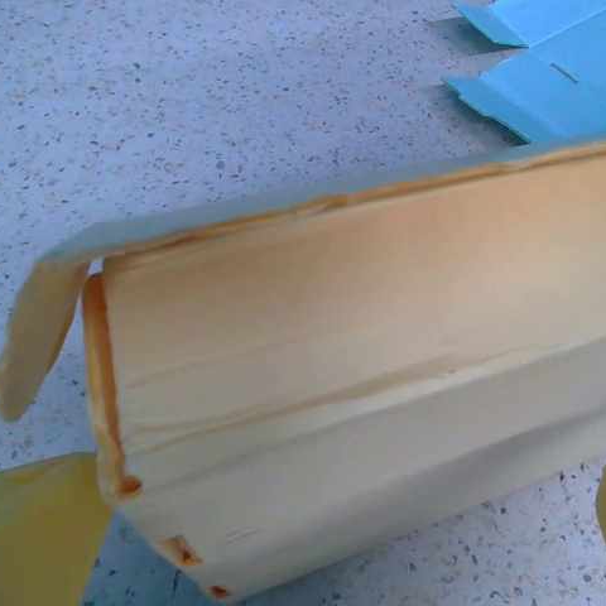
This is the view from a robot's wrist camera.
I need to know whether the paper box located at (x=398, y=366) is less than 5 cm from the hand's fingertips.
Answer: yes
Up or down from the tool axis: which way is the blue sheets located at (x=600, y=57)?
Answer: up
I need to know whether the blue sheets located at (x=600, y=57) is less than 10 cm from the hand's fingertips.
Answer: no
